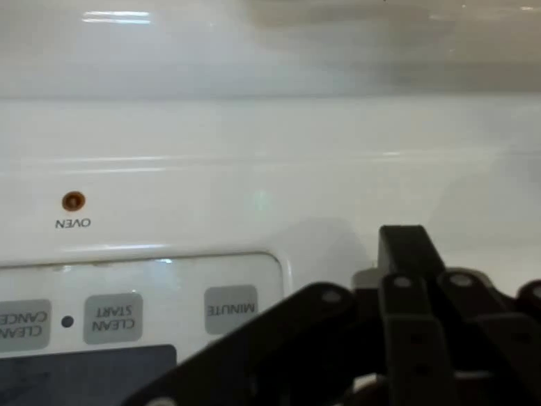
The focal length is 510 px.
distance camera to the dark display at 60,383 - 174 millimetres
farther item, point 221,83 vs point 291,200 - point 221,83
closest to lens, point 191,154 or point 378,17 - point 191,154
estimated depth of point 117,142 - 197 millimetres
